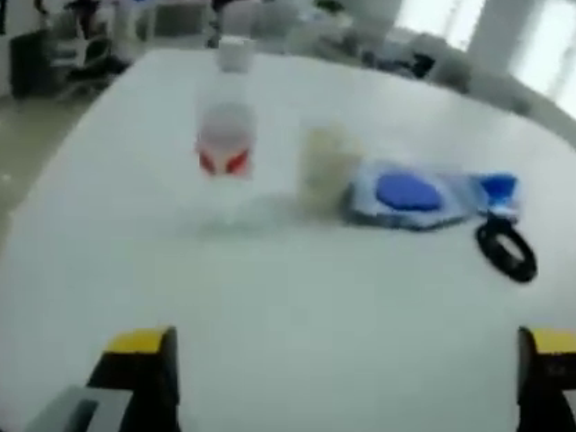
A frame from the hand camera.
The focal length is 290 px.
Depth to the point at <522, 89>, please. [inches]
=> 73.5
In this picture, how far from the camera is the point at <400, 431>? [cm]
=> 16.2
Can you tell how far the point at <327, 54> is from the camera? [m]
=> 2.574
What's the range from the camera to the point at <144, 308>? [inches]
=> 8.4
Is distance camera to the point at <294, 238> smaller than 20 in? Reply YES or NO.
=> YES
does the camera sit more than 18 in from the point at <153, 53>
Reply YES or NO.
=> YES
